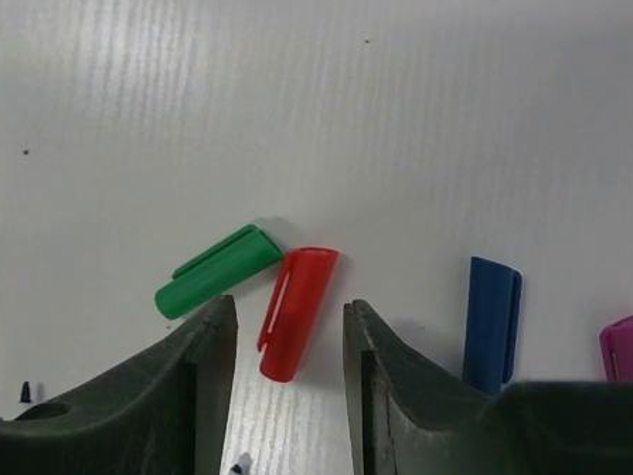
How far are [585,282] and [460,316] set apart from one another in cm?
3.5

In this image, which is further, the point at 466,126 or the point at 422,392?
the point at 466,126

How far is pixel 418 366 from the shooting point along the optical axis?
9.5cm

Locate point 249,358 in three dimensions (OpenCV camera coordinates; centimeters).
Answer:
(-2.1, 3.8, 17.3)

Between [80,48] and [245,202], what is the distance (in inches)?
2.98

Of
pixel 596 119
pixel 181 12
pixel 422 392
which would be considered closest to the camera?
pixel 422 392

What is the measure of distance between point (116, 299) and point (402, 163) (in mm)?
101

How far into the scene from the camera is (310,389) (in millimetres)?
170

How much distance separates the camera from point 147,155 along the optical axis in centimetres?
17.7

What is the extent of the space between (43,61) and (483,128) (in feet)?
0.470

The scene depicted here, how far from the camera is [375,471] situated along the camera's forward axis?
0.084 m

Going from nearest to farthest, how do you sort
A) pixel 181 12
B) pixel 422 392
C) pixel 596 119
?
pixel 422 392
pixel 596 119
pixel 181 12

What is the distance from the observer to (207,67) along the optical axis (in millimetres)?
173

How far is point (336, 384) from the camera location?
0.169 m

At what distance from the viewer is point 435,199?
0.162m

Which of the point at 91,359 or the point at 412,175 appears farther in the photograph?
the point at 91,359

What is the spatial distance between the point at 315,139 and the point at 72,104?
82 mm

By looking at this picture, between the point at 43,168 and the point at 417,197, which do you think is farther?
the point at 43,168

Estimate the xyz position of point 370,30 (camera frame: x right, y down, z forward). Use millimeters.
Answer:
(16, -61, 163)

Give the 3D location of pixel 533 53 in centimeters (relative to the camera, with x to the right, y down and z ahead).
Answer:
(6.0, -5.1, 15.5)

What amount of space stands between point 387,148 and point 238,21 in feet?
0.198

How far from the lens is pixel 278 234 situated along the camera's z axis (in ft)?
0.559

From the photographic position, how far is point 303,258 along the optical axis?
0.160m
